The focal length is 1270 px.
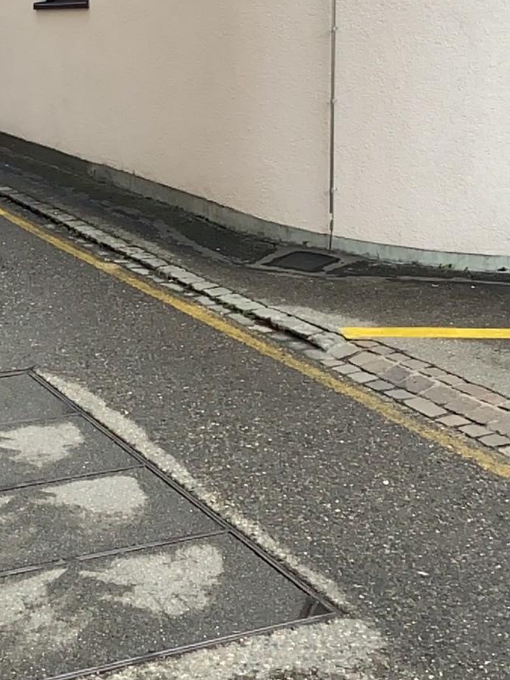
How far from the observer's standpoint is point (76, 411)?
4725mm

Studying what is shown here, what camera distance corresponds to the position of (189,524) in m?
3.81

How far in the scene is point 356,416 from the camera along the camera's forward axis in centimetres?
481

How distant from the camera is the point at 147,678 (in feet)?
9.74

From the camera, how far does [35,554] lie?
355cm

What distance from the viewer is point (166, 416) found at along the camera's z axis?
4.72 meters

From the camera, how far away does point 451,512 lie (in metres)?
3.97
